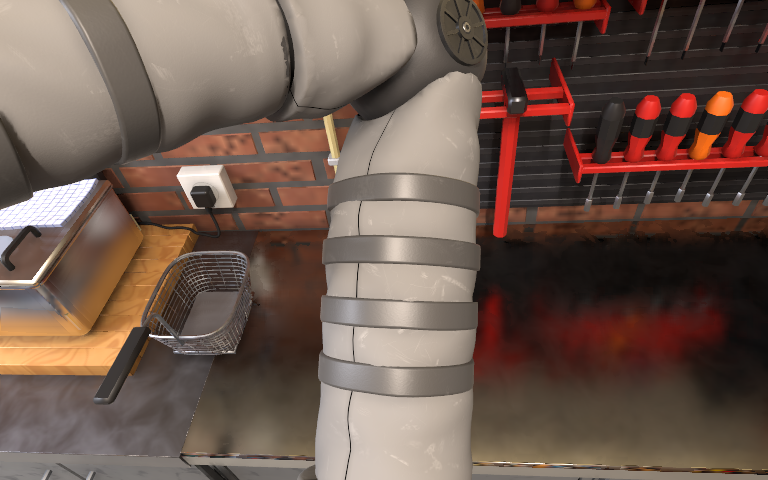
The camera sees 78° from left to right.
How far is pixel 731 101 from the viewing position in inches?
24.39

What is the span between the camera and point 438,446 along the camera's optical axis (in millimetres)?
249

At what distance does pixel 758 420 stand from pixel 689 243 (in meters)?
0.329

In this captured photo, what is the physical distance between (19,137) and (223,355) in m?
0.695

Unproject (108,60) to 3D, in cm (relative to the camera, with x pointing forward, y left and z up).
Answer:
(16.6, 9.7, 6.3)

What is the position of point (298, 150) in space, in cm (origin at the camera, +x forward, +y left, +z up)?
(85.4, 15.4, 16.1)

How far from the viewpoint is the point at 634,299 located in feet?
2.590

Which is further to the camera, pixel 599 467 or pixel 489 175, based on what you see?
pixel 489 175

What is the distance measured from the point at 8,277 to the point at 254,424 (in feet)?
1.388

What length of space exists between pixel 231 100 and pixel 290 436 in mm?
593

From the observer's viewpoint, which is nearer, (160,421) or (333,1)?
(333,1)

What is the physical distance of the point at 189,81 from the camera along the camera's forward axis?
189 mm

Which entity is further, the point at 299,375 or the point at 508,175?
the point at 299,375

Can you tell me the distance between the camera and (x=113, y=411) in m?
0.743

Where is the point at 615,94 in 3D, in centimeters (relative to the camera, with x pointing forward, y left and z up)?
(71.8, -35.1, 22.0)

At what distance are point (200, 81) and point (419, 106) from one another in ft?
0.390

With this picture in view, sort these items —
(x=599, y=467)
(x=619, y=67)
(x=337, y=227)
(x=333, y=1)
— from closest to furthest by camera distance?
(x=333, y=1) → (x=337, y=227) → (x=599, y=467) → (x=619, y=67)

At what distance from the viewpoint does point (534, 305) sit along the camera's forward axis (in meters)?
0.801

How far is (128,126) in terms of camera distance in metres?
0.178

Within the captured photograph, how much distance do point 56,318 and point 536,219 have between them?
861 millimetres

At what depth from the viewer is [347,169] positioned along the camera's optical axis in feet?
0.926

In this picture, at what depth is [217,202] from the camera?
0.917 meters

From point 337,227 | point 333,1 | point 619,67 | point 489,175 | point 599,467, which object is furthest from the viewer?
point 489,175
